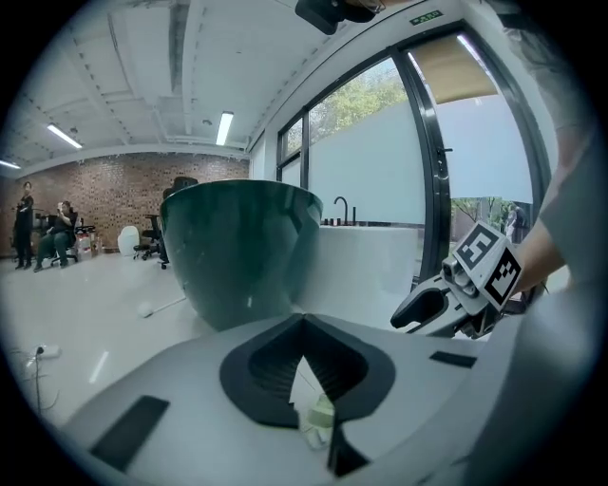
Query: Quick one: point <348, 191> or point <184, 166>, which is farther out from the camera?
Result: point <184, 166>
Query: Estimate depth: point <277, 139>.
Result: about 10.5 feet
Query: Along the viewing direction, how far away is point <325, 236>?
Result: about 2.4 feet
Query: please estimate depth for point <370, 177>
Result: about 4.9 feet
